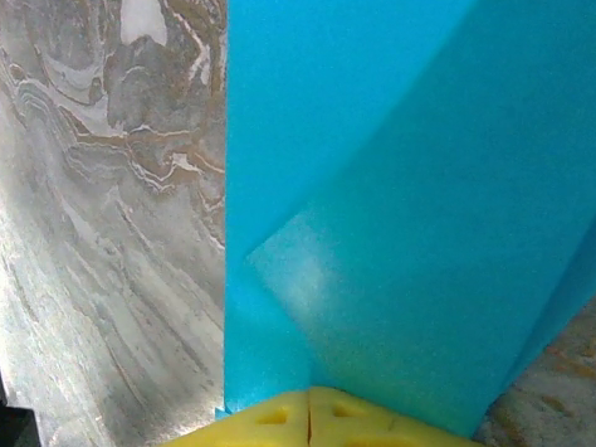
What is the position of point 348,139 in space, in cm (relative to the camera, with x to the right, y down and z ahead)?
(0.8, -1.4, 7.9)

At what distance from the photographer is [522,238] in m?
0.062

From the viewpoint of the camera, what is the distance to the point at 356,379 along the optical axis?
0.086 m

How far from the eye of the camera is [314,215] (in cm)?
8.7

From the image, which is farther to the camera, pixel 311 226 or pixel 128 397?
pixel 128 397

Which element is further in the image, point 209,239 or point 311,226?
point 209,239

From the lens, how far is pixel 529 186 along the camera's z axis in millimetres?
60

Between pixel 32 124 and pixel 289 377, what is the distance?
5.63 inches

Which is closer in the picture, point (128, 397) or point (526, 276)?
point (526, 276)

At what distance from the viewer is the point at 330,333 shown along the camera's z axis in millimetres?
89

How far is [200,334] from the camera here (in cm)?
12.2

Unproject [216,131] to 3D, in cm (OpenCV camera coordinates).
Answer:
(-1.7, -1.9, 10.3)

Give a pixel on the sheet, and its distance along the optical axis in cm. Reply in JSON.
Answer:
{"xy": [431, 163], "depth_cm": 6.9}

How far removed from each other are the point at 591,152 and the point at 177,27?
85 millimetres

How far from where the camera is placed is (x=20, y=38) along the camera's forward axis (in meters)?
0.173

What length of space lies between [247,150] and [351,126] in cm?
2.7

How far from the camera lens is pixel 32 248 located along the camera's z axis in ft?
0.685

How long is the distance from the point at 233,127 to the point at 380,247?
0.132ft
